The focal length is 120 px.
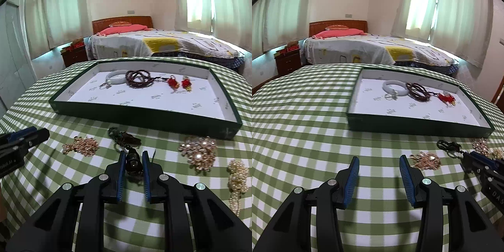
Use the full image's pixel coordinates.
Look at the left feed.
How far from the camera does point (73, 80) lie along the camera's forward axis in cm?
25.9

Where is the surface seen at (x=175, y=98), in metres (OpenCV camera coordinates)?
(0.092, -0.051, 0.203)

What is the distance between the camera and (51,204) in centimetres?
4.9

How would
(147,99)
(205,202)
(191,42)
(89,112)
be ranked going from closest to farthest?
(205,202), (89,112), (147,99), (191,42)

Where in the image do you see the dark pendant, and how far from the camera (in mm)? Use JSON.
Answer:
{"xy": [132, 163], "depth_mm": 112}

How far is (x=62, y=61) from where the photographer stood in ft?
6.446

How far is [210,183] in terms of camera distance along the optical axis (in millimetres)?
97

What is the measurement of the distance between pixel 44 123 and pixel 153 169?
0.235 m

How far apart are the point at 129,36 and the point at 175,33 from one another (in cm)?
71.8

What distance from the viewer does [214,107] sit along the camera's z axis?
0.174m

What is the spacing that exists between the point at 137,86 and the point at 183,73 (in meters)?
0.139

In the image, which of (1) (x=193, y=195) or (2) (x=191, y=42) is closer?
(1) (x=193, y=195)

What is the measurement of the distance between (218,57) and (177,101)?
969 mm

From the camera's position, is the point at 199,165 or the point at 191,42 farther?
the point at 191,42

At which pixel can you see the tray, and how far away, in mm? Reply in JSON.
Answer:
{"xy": [146, 116], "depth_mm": 149}

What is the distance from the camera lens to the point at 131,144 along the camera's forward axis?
150 millimetres

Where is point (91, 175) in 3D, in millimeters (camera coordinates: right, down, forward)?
(-41, 58, 128)

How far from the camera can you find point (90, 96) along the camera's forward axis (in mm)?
247

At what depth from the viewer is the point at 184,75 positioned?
269mm
